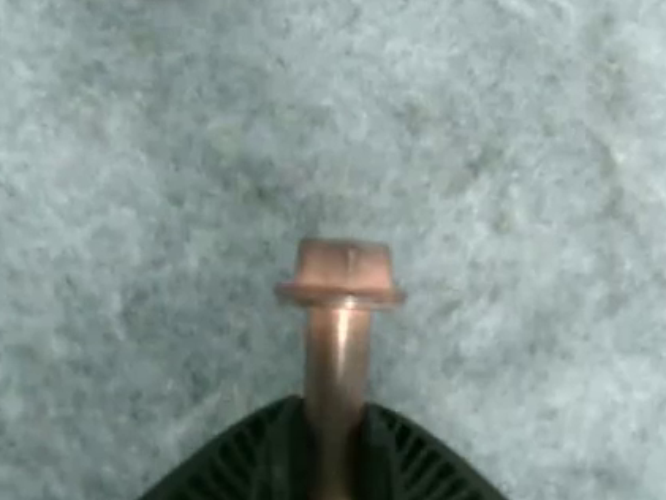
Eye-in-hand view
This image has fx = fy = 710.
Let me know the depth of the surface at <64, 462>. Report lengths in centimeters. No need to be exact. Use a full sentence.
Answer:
The distance from the camera to the surface at <64, 462> is 14 cm.
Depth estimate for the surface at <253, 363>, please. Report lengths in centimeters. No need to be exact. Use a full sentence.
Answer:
From where the picture was taken, the surface at <253, 363> is about 15 cm away.
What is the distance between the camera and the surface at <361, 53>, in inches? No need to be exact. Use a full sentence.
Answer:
The surface at <361, 53> sits 7 in from the camera.
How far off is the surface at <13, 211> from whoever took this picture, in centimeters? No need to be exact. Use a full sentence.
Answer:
The range from the camera to the surface at <13, 211> is 16 cm.
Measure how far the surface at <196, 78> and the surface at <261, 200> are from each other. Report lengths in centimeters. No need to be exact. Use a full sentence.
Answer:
The distance of the surface at <196, 78> from the surface at <261, 200> is about 3 cm.
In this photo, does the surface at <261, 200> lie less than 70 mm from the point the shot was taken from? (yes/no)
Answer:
No.
